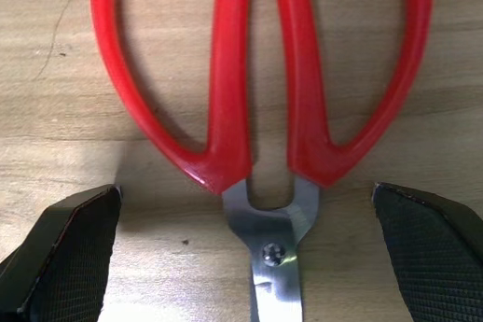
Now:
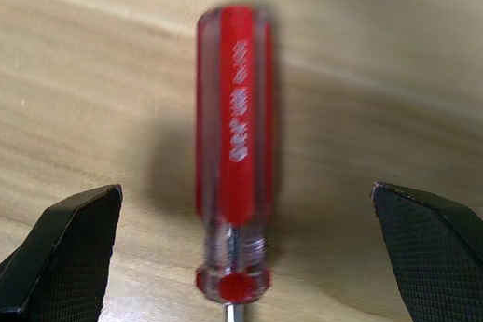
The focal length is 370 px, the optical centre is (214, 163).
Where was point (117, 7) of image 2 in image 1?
out of view
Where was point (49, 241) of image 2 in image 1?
on the gripper
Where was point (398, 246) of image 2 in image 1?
on the gripper
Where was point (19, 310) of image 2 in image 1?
on the gripper
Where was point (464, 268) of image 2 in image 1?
on the gripper
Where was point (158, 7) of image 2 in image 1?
out of view
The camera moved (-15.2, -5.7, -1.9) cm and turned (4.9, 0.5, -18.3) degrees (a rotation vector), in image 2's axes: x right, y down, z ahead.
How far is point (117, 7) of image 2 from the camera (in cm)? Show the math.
In image 1: out of view, so can't triangulate
Depth ≈ 12.5 cm
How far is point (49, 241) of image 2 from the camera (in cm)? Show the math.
In image 1: it moves with the camera, so can't triangulate
Depth ≈ 6.6 cm
